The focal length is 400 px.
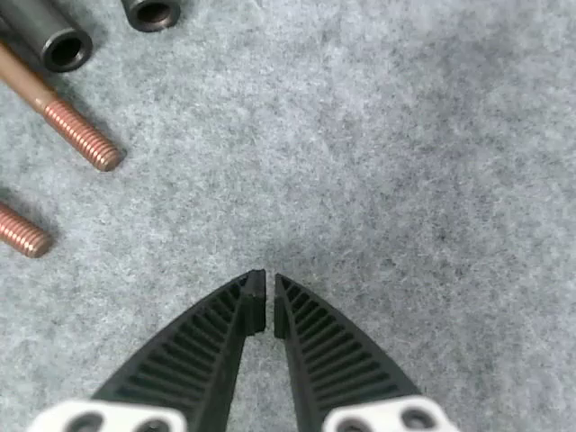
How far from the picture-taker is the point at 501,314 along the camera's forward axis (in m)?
0.139

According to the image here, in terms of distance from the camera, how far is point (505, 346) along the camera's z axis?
5.42 inches

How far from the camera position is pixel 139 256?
0.138 meters

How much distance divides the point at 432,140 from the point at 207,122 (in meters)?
0.080

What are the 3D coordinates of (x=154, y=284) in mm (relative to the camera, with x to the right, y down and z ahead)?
(-48, 23, 137)

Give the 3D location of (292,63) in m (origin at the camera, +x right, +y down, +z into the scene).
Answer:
(-0.002, -0.055, 0.146)

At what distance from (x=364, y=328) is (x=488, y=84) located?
0.320 feet

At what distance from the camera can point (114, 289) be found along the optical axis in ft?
0.449

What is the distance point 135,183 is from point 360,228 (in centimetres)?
7.9

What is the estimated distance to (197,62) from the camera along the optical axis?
145 mm

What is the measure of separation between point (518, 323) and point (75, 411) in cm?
13.3

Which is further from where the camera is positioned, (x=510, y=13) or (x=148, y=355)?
(x=510, y=13)

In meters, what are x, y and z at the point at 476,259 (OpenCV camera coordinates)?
(0.062, 0.015, 0.140)

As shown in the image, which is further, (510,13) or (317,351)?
(510,13)

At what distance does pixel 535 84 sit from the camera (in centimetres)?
14.7

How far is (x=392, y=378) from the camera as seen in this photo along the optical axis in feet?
0.285

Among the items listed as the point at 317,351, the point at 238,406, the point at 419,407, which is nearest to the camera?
the point at 419,407

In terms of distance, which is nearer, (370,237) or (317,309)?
(317,309)

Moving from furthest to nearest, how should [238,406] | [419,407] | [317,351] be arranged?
[238,406] > [317,351] > [419,407]

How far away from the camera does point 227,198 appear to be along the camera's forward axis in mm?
141

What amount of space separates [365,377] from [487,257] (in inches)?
3.00

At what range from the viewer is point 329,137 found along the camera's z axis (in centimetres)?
14.3

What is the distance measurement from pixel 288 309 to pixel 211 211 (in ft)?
0.158
